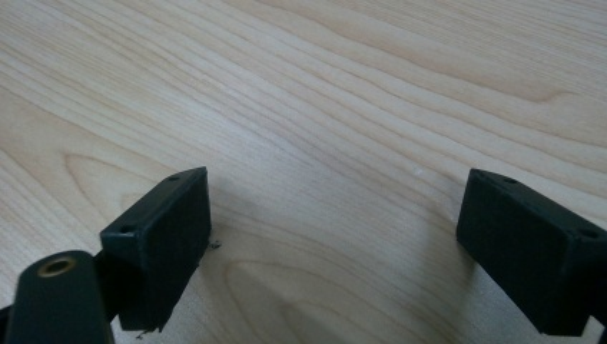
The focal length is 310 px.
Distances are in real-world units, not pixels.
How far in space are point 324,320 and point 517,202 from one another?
0.205ft

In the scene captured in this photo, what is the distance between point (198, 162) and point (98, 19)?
0.340ft

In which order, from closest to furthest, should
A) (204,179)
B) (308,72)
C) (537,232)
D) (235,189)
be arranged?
1. (537,232)
2. (204,179)
3. (235,189)
4. (308,72)

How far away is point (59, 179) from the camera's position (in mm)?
117

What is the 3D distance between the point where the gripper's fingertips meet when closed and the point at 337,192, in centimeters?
0.4

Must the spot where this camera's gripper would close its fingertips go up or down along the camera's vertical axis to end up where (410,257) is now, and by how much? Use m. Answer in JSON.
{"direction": "down", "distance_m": 0.022}

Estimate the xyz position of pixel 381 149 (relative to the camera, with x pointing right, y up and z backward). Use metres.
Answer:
(0.030, 0.008, -0.120)

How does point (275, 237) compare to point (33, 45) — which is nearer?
point (275, 237)

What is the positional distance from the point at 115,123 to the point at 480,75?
0.16 metres

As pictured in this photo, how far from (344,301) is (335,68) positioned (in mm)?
96

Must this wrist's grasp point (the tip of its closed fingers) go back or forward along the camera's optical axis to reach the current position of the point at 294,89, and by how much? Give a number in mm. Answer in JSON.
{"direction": "forward", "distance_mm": 21}

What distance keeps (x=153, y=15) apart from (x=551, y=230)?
0.18 metres

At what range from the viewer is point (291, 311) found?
0.316ft

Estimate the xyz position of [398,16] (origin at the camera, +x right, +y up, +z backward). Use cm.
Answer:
(4.7, 7.7, -15.3)

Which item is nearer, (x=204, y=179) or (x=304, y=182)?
(x=204, y=179)

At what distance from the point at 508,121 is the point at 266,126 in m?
0.10

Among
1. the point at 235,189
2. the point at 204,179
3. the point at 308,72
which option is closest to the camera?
the point at 204,179

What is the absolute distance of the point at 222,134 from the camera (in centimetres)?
12.5

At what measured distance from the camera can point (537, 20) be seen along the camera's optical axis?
0.15 metres

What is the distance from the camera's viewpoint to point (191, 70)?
0.457 feet

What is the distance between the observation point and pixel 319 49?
0.14m

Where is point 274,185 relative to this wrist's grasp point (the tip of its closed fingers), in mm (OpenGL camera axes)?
(-19, 1, -2)

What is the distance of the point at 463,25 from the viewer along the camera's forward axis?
149 mm

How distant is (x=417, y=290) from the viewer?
9.8 cm

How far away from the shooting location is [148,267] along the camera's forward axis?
62 mm

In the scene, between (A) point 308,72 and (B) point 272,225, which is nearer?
(B) point 272,225

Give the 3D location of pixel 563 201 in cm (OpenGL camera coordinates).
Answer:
(9.2, -1.1, -10.9)
